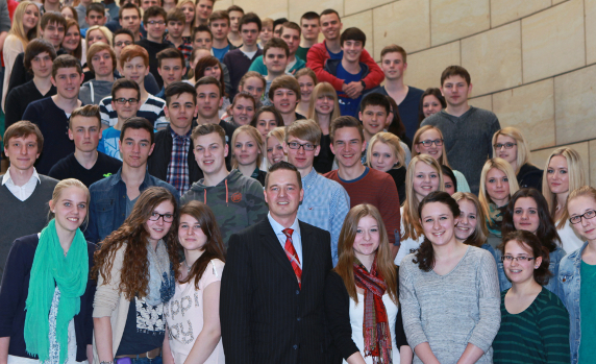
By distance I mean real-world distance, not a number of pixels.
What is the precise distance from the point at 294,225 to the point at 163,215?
0.66 meters

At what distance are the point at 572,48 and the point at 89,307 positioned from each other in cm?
523

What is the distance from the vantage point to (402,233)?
471 centimetres

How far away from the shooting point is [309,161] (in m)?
4.65

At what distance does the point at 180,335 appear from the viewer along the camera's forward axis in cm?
369

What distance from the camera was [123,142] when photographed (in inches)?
174

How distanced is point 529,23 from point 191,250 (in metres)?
5.15

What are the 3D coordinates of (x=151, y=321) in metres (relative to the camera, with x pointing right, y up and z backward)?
(-0.71, -0.68, -3.73)

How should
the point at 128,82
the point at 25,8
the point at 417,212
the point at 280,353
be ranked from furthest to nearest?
the point at 25,8 → the point at 128,82 → the point at 417,212 → the point at 280,353

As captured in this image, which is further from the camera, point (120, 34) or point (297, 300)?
point (120, 34)

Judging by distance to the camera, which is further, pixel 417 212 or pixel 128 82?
pixel 128 82

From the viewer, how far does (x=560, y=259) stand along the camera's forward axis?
435 centimetres

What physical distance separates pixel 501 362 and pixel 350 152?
1.62m

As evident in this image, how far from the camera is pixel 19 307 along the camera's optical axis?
3.69 m

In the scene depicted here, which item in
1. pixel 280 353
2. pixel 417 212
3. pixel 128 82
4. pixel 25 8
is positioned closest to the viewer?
pixel 280 353

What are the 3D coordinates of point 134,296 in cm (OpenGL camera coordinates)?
(-80, -56, -373)

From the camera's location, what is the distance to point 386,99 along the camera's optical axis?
5.98 metres

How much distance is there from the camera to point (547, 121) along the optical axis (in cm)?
740

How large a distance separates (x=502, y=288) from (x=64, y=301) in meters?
2.35

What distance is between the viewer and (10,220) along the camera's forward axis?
4.16 meters

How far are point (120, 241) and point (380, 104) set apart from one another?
110 inches

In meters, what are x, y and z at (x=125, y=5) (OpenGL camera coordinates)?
(-1.94, 1.98, -8.50)

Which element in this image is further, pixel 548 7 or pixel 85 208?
pixel 548 7
